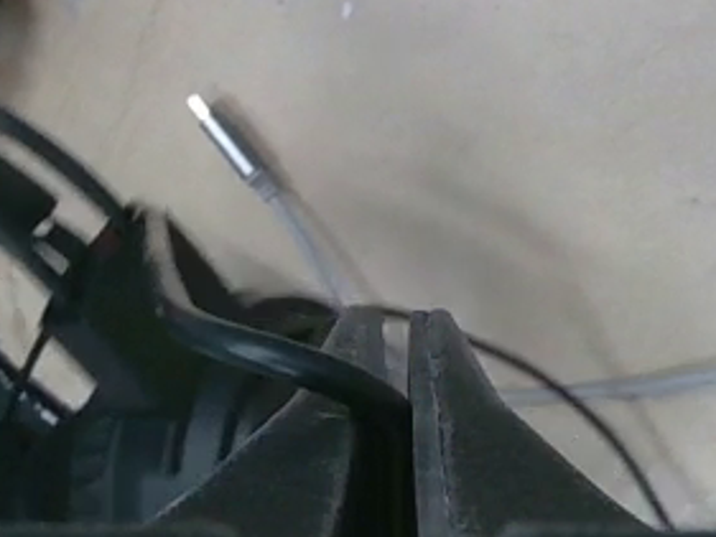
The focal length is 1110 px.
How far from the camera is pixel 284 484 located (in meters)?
0.09

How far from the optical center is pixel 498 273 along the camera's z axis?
406 millimetres

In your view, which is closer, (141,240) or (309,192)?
(141,240)

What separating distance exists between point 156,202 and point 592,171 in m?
0.20

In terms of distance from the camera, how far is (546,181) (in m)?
0.39

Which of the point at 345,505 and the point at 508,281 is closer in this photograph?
the point at 345,505

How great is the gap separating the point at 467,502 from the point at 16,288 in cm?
50.3

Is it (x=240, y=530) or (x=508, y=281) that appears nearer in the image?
(x=240, y=530)

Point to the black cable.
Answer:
(238, 344)

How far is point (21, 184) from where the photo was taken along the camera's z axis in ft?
0.92

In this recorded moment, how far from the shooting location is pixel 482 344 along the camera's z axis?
0.41m

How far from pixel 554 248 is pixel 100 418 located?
0.571ft

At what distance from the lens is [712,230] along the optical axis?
0.36 m

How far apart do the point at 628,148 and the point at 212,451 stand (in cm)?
17.8

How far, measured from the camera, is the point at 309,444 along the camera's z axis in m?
0.10

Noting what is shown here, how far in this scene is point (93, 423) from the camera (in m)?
0.30

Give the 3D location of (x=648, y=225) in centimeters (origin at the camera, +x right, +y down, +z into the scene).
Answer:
(9.9, -1.5, 37.1)

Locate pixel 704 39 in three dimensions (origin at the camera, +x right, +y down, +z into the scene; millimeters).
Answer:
(113, -75, 352)
